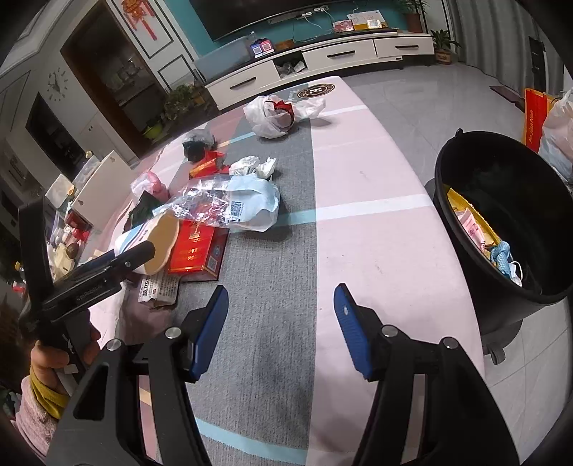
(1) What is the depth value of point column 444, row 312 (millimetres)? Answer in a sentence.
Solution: From the lens, point column 444, row 312 is about 117 mm away.
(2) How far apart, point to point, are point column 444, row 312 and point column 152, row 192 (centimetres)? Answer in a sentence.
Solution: The 3D distance between point column 444, row 312 and point column 152, row 192 comes to 38.7 cm.
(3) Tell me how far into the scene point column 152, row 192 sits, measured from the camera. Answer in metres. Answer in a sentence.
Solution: From the lens, point column 152, row 192 is about 0.301 m away.
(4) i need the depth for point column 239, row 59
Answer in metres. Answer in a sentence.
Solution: Point column 239, row 59 has a depth from the camera of 1.379 m.
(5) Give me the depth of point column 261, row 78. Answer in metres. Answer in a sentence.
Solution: Along the camera's viewing axis, point column 261, row 78 is 1.459 m out.
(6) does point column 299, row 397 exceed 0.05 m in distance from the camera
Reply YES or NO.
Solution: YES
